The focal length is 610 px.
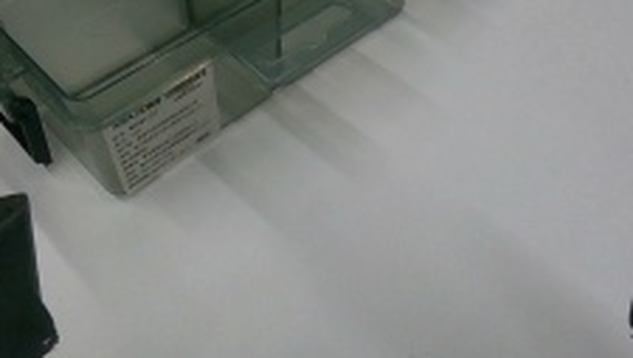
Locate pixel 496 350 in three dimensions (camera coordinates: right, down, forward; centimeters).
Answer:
(4.3, 4.2, 15.1)

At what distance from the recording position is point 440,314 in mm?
156

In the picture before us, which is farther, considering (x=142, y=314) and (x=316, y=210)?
(x=316, y=210)

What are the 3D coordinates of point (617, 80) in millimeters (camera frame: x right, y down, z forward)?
(100, -33, 208)

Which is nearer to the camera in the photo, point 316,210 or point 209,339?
point 209,339

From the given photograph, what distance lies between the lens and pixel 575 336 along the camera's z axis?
0.153m

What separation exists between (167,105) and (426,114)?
0.083 meters

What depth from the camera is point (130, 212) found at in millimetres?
172

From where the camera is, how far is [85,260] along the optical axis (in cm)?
16.2

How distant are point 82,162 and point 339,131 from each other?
3.06 inches

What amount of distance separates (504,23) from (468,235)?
3.69 inches

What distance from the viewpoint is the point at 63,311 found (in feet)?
0.502

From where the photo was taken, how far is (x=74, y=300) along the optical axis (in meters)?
0.155

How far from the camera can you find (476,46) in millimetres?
218

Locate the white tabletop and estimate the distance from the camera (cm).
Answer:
(474,181), 18.1 cm

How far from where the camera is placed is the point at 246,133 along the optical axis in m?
0.191

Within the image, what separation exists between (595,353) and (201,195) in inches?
4.34

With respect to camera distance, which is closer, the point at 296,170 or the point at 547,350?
the point at 547,350
